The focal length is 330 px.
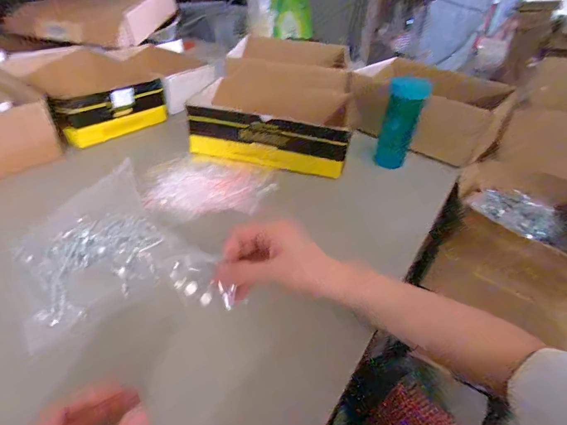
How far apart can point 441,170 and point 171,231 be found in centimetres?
56.0

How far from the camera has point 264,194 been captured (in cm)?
55.0

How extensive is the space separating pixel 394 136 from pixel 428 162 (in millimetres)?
106

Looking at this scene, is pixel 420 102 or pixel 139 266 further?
pixel 420 102

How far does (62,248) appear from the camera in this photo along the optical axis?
42.5 centimetres

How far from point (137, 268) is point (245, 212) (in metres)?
0.18

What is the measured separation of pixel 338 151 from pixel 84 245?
424 millimetres

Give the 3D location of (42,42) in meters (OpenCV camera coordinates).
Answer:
(-0.648, -0.457, 0.889)

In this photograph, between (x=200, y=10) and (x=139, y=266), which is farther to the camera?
(x=200, y=10)

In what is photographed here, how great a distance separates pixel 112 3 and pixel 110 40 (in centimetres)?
16.8

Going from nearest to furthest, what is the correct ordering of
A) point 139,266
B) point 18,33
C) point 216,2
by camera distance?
point 139,266, point 18,33, point 216,2

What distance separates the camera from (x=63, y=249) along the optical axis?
1.391 feet

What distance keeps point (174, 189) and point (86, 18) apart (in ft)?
2.44

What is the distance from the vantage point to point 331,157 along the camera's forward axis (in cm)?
60.3

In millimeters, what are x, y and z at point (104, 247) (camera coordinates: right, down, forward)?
(-238, 46, 439)

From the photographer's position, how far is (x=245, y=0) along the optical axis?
125.1 cm

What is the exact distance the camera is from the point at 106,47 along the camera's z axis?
899 millimetres

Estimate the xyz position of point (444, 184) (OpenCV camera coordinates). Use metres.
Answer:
(0.347, -0.061, 0.716)

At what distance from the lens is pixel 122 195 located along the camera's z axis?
491 millimetres

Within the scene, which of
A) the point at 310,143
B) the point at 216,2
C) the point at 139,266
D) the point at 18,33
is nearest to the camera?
the point at 139,266

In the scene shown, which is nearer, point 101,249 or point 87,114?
point 101,249

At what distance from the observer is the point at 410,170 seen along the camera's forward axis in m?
0.73

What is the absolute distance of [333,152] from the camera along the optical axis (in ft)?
1.96
